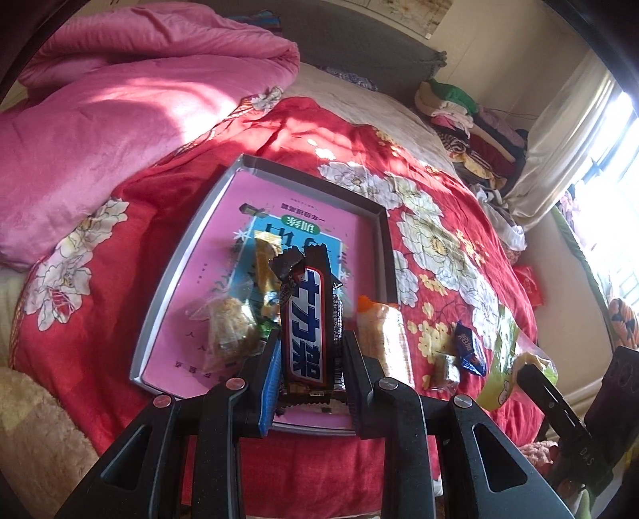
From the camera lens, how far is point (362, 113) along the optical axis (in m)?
0.794

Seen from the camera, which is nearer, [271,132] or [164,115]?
[164,115]

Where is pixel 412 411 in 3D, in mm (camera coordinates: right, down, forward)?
(30, 42, 63)

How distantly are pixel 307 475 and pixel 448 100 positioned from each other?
1946mm

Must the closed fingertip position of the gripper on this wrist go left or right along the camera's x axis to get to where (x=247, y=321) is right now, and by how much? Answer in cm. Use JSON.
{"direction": "left", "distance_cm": 5.2}

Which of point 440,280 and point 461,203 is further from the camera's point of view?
point 461,203

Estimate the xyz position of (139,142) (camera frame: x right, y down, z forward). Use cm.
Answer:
(-22.4, -16.8, 22.2)

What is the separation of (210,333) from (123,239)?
16.2 centimetres

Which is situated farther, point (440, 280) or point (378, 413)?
point (440, 280)

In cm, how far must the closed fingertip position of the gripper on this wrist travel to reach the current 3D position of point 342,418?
12.0

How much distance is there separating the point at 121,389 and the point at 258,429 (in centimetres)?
16.2

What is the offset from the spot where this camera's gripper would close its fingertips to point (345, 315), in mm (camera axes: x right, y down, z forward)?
(33, 10, 126)

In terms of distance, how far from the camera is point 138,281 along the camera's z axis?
0.196 m

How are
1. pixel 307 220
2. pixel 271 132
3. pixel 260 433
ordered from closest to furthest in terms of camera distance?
pixel 260 433 < pixel 307 220 < pixel 271 132

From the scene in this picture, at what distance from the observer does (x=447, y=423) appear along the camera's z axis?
0.061 meters

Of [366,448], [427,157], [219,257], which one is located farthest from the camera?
[427,157]

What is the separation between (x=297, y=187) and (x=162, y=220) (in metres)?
0.186

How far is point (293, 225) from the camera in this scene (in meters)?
0.300

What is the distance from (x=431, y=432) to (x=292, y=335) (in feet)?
0.237

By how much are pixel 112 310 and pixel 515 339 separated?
625 mm

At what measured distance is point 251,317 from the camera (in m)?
0.190

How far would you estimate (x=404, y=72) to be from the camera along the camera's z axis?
1348 millimetres

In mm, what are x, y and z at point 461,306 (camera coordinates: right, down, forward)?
(223, 49, 323)

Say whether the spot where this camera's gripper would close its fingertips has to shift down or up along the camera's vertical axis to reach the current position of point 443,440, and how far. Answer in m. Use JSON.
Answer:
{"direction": "down", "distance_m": 0.020}

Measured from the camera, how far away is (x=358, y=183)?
41.4 cm

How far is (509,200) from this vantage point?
133.6 cm

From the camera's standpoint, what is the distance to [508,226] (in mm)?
1098
